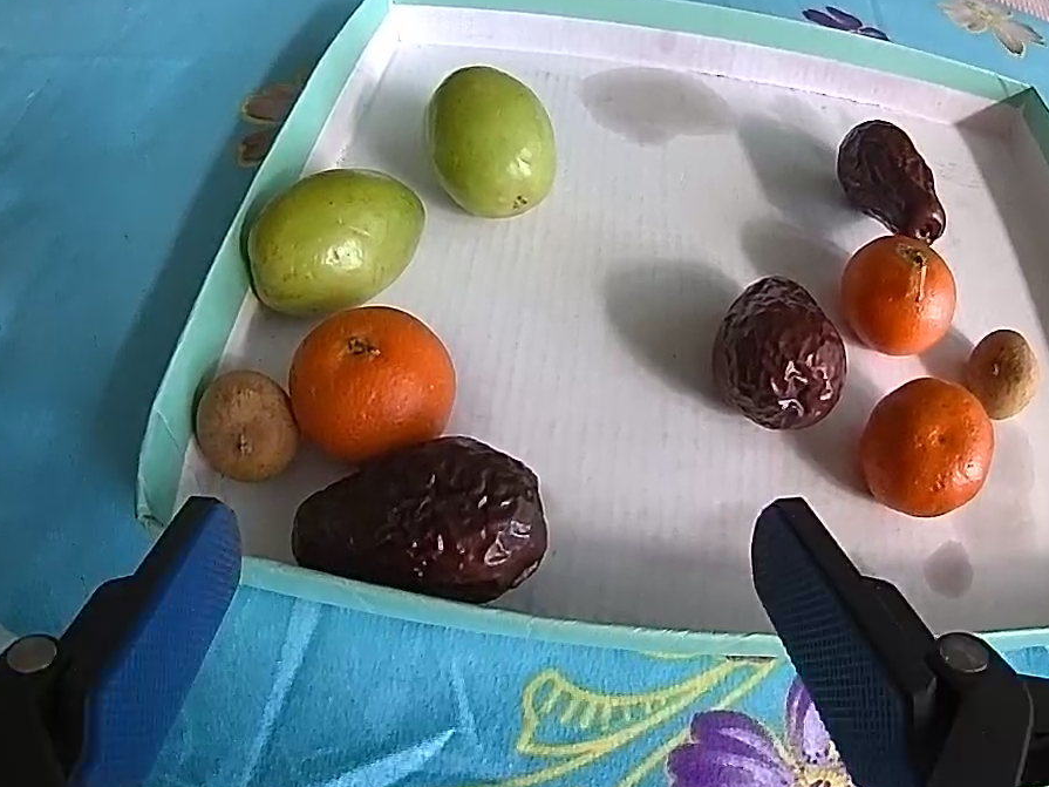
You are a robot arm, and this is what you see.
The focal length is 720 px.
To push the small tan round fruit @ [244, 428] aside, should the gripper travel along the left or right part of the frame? left
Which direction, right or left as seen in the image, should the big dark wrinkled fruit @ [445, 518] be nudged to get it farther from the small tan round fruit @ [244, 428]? right
